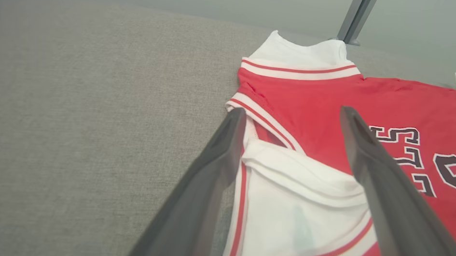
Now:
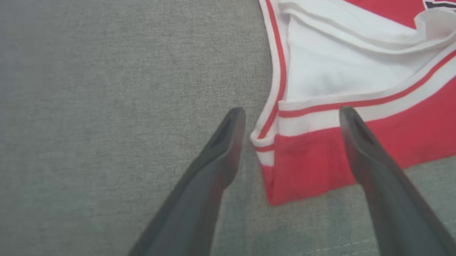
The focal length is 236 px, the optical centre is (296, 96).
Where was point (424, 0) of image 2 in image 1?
hidden
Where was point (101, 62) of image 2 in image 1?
out of view
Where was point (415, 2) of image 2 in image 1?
hidden
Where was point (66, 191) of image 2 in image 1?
out of view
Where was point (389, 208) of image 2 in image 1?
on the gripper
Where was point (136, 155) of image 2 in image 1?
out of view
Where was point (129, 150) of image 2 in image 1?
out of view
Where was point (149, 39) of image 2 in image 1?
out of view
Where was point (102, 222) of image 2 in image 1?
out of view
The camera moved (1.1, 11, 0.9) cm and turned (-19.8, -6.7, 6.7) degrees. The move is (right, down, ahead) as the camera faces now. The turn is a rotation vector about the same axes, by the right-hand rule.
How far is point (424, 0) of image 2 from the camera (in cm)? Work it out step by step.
Same point in image 1: hidden, so can't triangulate
Depth: about 18.3 cm
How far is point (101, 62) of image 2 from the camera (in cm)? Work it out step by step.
Same point in image 1: out of view, so can't triangulate
Depth: about 13.6 cm
